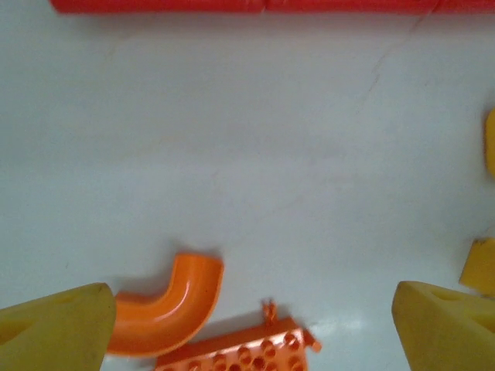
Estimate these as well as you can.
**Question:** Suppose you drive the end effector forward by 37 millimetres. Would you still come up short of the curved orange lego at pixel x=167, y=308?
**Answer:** yes

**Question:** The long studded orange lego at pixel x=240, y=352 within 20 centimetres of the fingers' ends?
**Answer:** yes

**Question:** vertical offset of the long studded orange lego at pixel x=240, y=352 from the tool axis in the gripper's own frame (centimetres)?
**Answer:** down 10.6 centimetres

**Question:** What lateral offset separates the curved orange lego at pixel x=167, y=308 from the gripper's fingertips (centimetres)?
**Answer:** left 5.2 centimetres

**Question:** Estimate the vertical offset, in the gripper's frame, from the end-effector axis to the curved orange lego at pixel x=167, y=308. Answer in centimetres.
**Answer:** down 7.9 centimetres

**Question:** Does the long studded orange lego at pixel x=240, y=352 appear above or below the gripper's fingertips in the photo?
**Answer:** below

